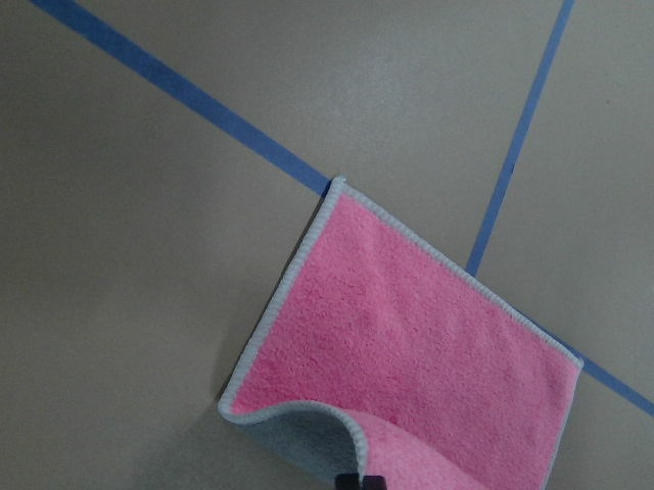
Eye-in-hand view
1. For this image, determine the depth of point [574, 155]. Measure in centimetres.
34.4
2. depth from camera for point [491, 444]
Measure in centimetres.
30.0
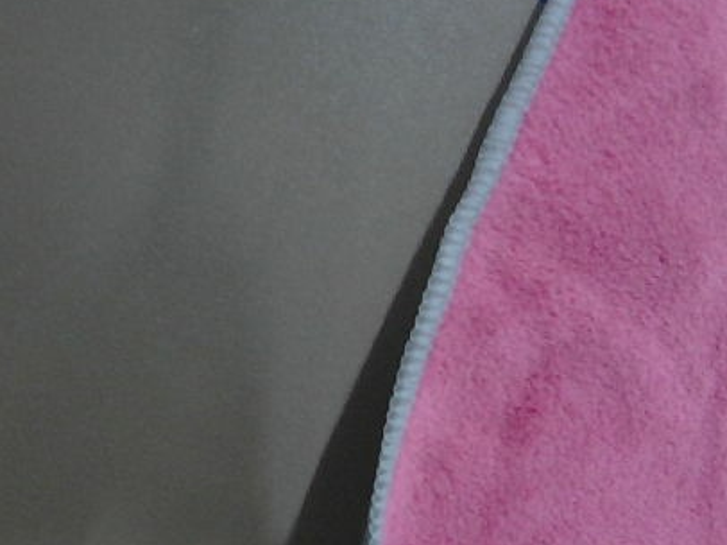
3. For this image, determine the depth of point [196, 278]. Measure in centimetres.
15.9
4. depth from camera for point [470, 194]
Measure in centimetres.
18.9
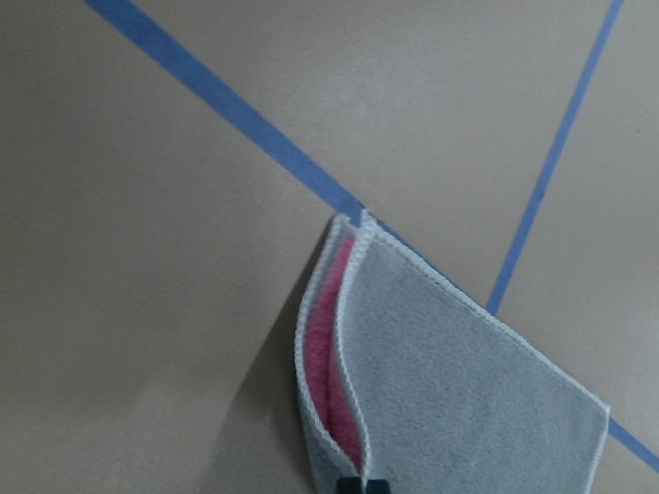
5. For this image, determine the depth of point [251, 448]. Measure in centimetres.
18.1
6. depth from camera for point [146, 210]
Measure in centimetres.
15.9
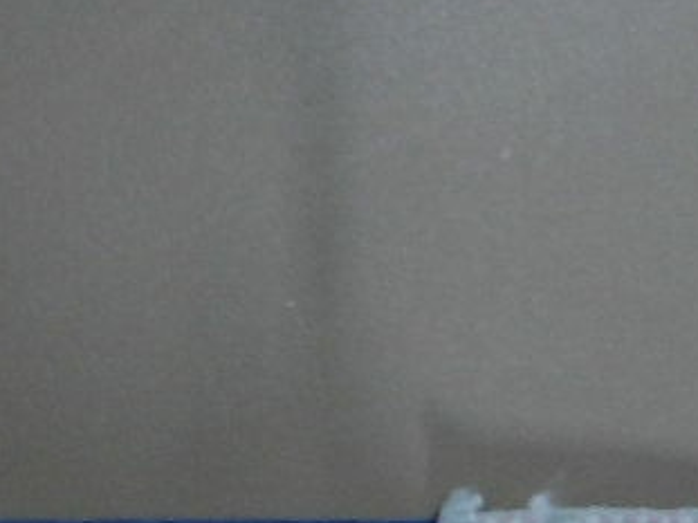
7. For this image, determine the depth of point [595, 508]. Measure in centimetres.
15.7
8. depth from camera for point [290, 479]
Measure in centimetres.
14.5
